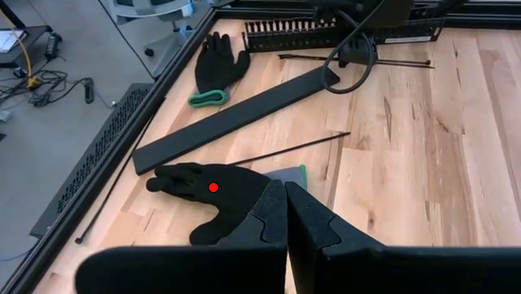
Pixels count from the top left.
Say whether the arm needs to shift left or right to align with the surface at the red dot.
left
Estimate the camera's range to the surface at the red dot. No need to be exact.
roughly 38 centimeters
